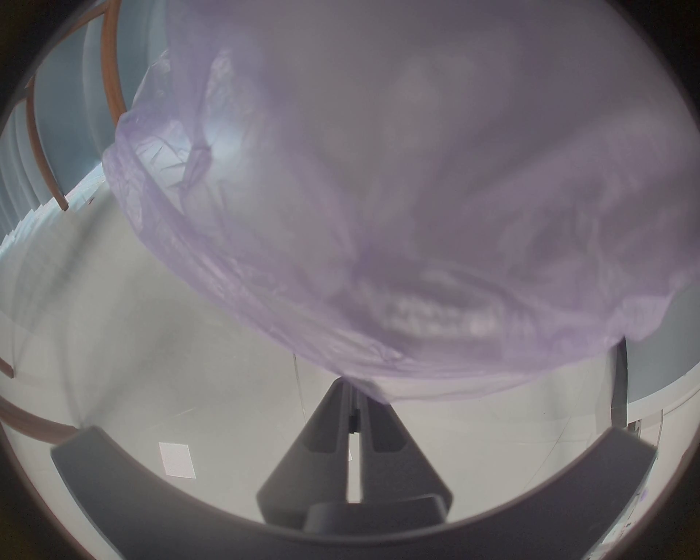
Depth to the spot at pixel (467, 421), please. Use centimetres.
17.6 cm
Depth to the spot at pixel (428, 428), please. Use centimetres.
16.7 cm
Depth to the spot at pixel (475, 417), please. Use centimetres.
18.0 cm
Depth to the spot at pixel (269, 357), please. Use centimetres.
16.9 cm
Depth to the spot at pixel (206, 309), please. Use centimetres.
17.3 cm
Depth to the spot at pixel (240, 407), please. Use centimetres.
13.8 cm
